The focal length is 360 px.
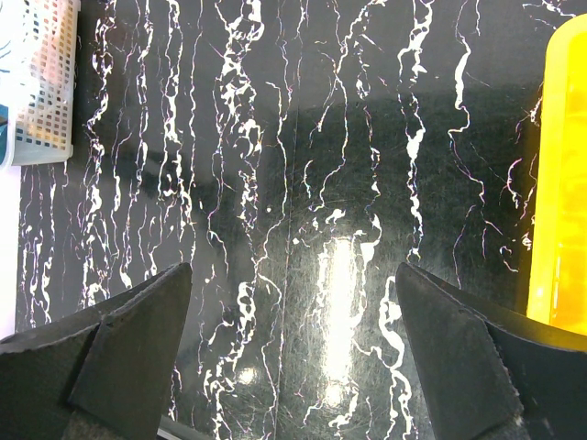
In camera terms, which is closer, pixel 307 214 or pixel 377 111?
pixel 377 111

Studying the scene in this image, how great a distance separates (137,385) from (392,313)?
0.28 meters

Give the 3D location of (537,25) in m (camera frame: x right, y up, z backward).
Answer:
(0.193, 0.160, -0.286)

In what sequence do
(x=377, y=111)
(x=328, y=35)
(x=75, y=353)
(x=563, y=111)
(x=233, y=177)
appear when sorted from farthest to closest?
1. (x=233, y=177)
2. (x=328, y=35)
3. (x=377, y=111)
4. (x=563, y=111)
5. (x=75, y=353)

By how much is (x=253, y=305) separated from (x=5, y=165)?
0.39 metres

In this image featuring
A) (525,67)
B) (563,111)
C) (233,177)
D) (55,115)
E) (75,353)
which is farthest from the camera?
(55,115)

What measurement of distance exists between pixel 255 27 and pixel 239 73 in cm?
5.6

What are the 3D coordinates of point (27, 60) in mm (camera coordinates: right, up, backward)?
(-380, 230, -500)

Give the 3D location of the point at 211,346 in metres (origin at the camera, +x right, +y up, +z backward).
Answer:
(-0.107, -0.152, -0.447)

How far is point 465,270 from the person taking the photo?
0.31 m

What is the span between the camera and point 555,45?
9.03 inches

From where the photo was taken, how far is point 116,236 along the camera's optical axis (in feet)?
1.75

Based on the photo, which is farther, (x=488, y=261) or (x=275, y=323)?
(x=275, y=323)

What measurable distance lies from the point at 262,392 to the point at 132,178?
34.5cm

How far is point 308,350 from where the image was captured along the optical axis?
15.06 inches

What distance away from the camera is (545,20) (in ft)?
0.93

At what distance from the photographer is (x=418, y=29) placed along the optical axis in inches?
12.98

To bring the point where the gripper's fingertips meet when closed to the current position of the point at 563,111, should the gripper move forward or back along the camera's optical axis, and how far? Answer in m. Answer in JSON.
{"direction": "forward", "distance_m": 0.079}

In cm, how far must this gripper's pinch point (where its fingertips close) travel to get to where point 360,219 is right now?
21.7

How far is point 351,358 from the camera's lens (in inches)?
14.14

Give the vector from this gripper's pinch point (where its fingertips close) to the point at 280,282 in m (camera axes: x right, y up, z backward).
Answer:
(-0.017, -0.046, -0.250)

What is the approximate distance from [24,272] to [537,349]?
0.82 meters

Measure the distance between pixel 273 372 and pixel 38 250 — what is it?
1.695 ft

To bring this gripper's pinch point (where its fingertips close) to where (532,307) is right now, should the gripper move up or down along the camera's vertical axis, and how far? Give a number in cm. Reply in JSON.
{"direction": "down", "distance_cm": 3.6}

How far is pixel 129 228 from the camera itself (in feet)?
1.71

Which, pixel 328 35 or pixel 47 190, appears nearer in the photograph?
pixel 328 35

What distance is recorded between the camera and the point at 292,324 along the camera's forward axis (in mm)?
392
